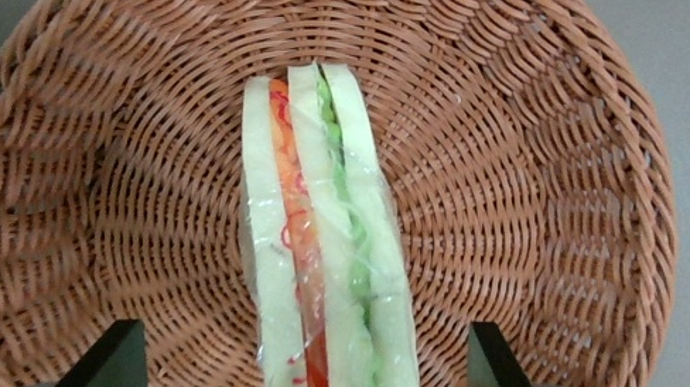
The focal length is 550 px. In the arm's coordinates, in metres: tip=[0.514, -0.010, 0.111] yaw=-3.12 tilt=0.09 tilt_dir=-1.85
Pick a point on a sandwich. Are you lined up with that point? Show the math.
Sandwich: at (327, 274)
Going straight down, the gripper lands at: (312, 316)
Offset right in the picture ≈ 0.004 m
Offset up in the picture ≈ 0.011 m
Picture right, in the arm's axes = (cos(yaw), sin(yaw)) = (cos(-3.12), sin(-3.12)) = (-1.000, -0.022)
Picture up, in the arm's axes = (-sin(yaw), cos(yaw)) = (0.022, -1.000)
Move = offset right * picture right + offset up * picture up = 0.004 * (-1.000, -0.022) + 0.011 * (0.022, -1.000) = (-0.004, -0.011) m
Goal = tip + move = (0.514, -0.010) + (-0.004, -0.011) = (0.510, -0.021) m
Distance to move = sqrt((-0.004)^2 + (-0.011)^2) = 0.012 m
Lined up (within 0.02 m)? 0.012 < 0.02, so yes
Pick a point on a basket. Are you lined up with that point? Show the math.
Basket: at (546, 133)
Going straight down, the gripper lands at: (312, 316)
Offset right in the picture ≈ 0.103 m
Offset up in the picture ≈ 0.053 m
Picture right, in the arm's axes = (cos(yaw), sin(yaw)) = (cos(-3.12), sin(-3.12)) = (-1.000, -0.022)
Picture up, in the arm's axes = (-sin(yaw), cos(yaw)) = (0.022, -1.000)
Move = offset right * picture right + offset up * picture up = 0.103 * (-1.000, -0.022) + 0.053 * (0.022, -1.000) = (-0.102, -0.055) m
Goal = tip + move = (0.514, -0.010) + (-0.102, -0.055) = (0.412, -0.065) m
Distance to move = sqrt((-0.102)^2 + (-0.055)^2) = 0.116 m
Lined up (within 0.02 m)? 0.116 >= 0.02, so no
